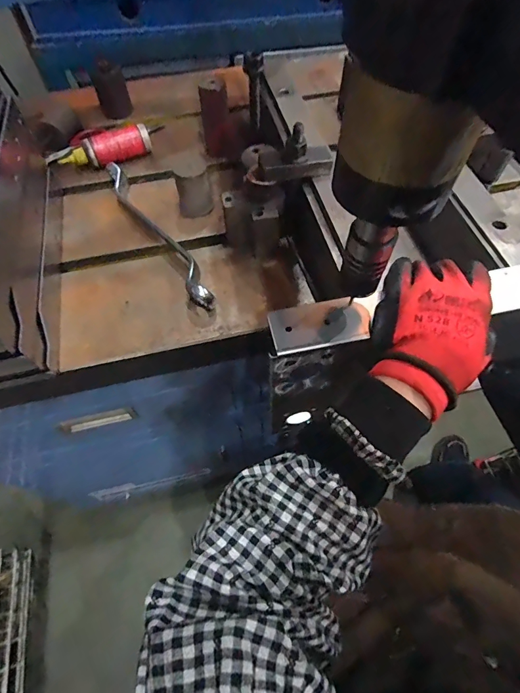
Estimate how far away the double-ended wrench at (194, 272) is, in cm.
47.8
